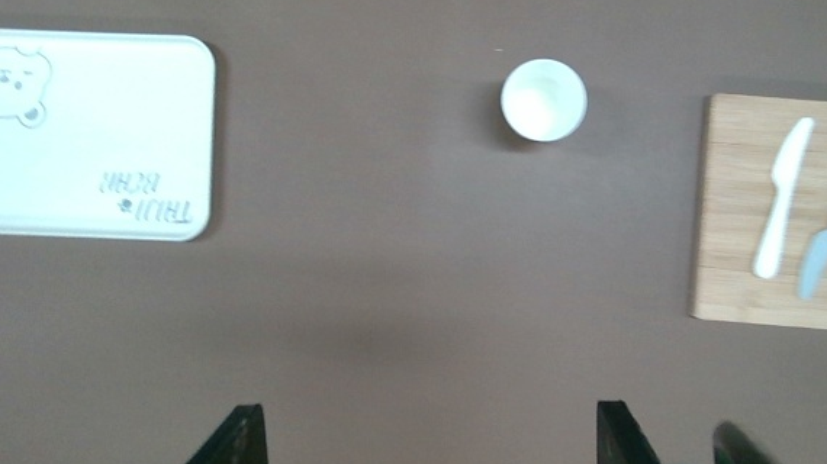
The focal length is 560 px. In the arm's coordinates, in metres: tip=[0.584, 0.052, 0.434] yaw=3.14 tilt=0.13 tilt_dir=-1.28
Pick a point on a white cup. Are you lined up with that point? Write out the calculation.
White cup: pixel (543, 99)
Spot straight below the gripper: (469, 264)
Gap right in the picture ≈ 0.074 m
Gap up in the picture ≈ 0.165 m
Picture right, in the arm's axes = (cos(yaw), sin(yaw)) = (cos(3.14), sin(3.14)) = (-1.000, 0.002)
Picture up, in the arm's axes = (-sin(yaw), cos(yaw)) = (-0.002, -1.000)
Move = gap right × picture right + gap up × picture up = 0.074 × (-1.000, 0.002) + 0.165 × (-0.002, -1.000) = (-0.074, -0.165) m
Goal = tip + move = (0.584, 0.052) + (-0.074, -0.165) = (0.510, -0.113) m
Length of the move = √((-0.074)² + (-0.165)²) = 0.181 m
Lined up (within 0.02 m)? 0.181 ≥ 0.02, so no
